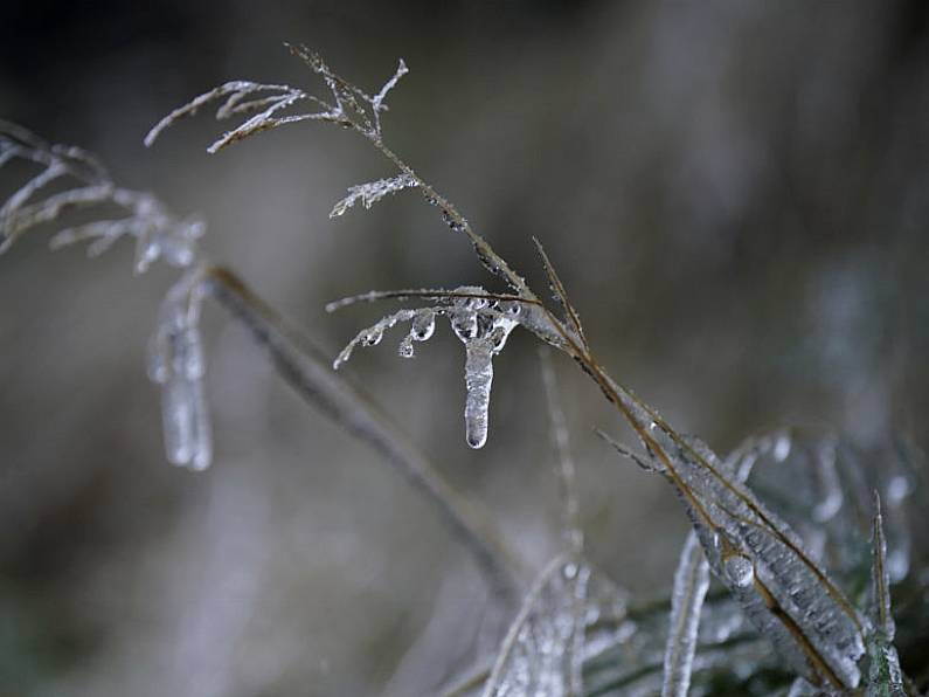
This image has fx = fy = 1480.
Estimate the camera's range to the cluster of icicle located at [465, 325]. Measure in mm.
226
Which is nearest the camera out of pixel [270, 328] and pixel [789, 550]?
pixel [789, 550]
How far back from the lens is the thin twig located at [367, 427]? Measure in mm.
295
